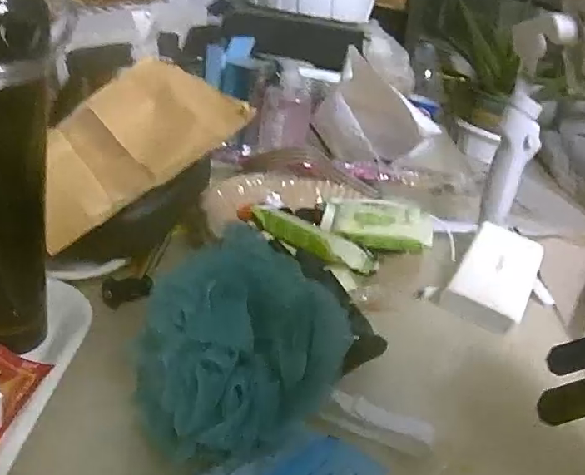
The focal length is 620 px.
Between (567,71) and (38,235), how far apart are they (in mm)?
575

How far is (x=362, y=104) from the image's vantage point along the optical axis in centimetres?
81.0

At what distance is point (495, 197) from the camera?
687 millimetres

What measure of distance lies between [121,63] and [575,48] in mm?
501

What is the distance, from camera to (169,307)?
30.8 centimetres

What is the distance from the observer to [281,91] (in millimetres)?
790

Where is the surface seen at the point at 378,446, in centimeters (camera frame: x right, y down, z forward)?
(5.9, 13.2, 38.4)

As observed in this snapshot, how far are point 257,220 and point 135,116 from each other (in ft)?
0.48

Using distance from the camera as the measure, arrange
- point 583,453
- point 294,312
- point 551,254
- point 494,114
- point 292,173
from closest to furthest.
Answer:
point 294,312 → point 583,453 → point 292,173 → point 551,254 → point 494,114

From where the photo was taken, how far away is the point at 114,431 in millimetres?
338

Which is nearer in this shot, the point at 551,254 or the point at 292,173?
the point at 292,173

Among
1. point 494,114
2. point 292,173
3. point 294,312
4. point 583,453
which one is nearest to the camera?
point 294,312

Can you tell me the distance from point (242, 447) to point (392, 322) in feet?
0.83

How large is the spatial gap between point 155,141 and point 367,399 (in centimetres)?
26.2

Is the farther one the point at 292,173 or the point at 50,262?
the point at 292,173

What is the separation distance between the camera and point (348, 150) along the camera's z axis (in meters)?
0.84

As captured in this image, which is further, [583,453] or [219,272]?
[583,453]

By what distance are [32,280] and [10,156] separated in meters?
0.09

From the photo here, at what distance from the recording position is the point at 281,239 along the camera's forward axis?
1.816 feet

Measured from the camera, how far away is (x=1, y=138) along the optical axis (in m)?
0.33

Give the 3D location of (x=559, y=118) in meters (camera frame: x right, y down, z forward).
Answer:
(0.921, -0.435, 1.959)

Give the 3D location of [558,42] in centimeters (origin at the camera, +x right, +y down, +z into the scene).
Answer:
(29.2, -21.8, 60.2)

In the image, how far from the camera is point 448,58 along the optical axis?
1784 millimetres
